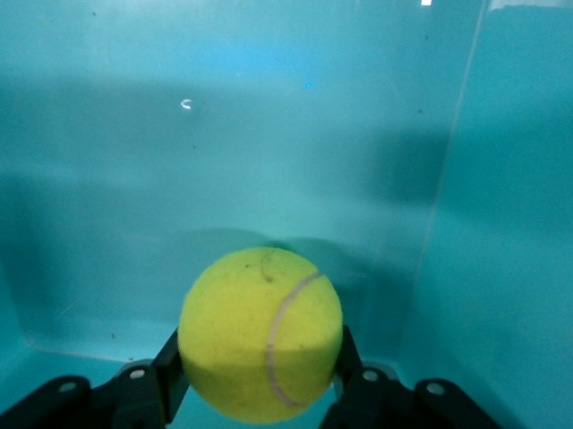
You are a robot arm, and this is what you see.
| ball position in the image | (x=260, y=331) |
| the spot at (x=557, y=280) z-depth | 9 cm |
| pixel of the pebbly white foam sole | pebbly white foam sole not found |
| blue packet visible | N |
| direct distance the spot at (x=405, y=277)–the spot at (x=560, y=213) | 9 cm |
